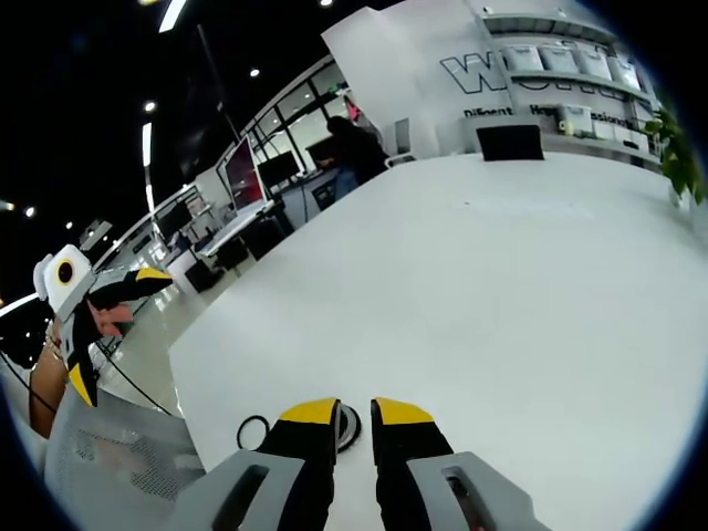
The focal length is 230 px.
Which is nearer in depth, pixel <279, 110> or pixel <439, 97>?
Pixel <439, 97>.
Please tell me the depth of pixel <324, 227> as seen from the camera. A rough figure will do. Spell it out.
Twenty-four inches.
Pixel <260, 326> nearer to the lens than pixel <410, 201>?
Yes.
Which is closer to where the photo was taken from, pixel <287, 122> or pixel <280, 271>?
Pixel <280, 271>.
Please give distance of pixel <324, 227> from pixel <410, 201>. A rough figure will do. Spell it out.
Nine inches.
